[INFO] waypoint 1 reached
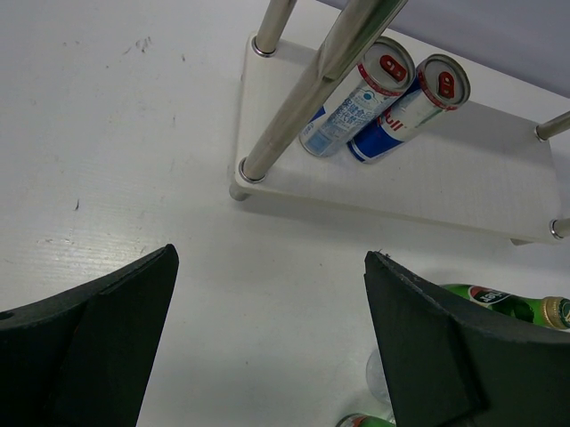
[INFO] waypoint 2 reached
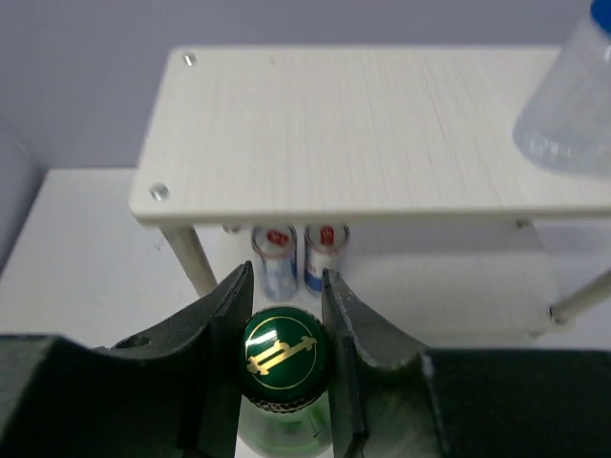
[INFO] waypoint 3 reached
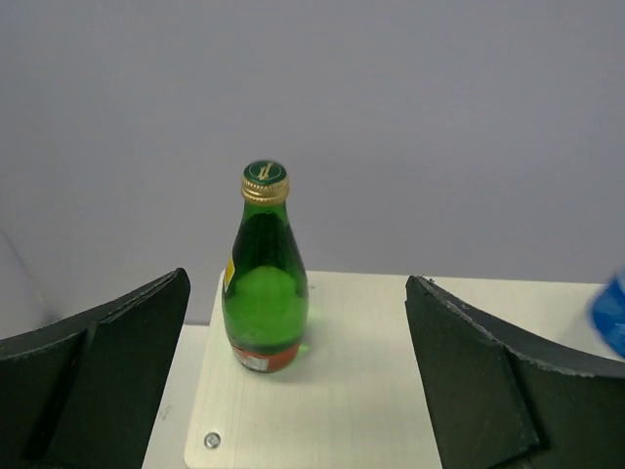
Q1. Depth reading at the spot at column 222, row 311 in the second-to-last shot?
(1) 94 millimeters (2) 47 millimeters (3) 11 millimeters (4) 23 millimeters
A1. 1

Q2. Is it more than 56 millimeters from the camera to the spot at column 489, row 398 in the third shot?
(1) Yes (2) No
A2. 1

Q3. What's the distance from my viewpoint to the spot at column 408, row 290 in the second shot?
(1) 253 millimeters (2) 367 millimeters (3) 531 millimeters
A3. 3

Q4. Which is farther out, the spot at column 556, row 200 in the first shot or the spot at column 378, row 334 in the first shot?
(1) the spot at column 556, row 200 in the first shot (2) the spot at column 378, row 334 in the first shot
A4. 1

